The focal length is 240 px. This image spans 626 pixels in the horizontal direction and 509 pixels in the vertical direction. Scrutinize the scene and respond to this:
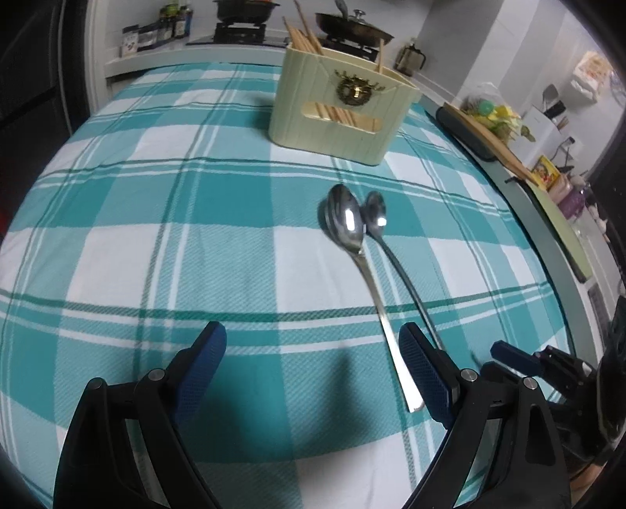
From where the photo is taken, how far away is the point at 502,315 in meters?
0.22

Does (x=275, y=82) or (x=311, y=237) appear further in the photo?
(x=275, y=82)

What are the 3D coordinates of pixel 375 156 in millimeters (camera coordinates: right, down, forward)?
(84, -135, 290)

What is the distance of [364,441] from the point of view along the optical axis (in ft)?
0.40

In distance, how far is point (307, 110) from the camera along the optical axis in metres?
0.24

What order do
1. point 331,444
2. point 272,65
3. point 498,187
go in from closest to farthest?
point 331,444, point 498,187, point 272,65

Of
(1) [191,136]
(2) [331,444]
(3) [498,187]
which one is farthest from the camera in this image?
(3) [498,187]

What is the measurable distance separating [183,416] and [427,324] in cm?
18.9

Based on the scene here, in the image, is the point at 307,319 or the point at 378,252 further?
the point at 378,252

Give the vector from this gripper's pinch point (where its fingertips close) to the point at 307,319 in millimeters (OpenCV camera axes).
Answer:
(-2, 7, 33)

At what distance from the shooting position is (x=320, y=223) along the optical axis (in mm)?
215

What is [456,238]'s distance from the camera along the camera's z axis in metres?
0.27

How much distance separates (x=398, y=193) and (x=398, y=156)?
0.354 ft

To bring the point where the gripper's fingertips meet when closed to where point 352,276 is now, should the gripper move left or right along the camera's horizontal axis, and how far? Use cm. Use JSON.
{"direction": "right", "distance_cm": 3.4}

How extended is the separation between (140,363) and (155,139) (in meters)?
0.27

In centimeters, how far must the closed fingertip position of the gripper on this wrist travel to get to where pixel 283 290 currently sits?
4.7

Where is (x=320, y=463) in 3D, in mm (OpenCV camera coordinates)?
(6, 124, 108)

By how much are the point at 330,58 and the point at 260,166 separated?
0.465ft

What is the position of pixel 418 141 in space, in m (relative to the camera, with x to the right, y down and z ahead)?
(0.220, -0.243, 0.418)

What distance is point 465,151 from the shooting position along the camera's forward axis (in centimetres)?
50.9

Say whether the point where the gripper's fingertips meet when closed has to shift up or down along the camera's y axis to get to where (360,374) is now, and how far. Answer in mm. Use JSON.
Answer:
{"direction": "down", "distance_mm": 43}

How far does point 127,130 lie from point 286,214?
0.28 m

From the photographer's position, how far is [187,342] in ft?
0.43

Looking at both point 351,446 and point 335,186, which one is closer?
point 351,446

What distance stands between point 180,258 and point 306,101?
207 mm

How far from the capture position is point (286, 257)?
18.7cm

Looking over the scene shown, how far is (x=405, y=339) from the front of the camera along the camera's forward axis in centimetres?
10.5
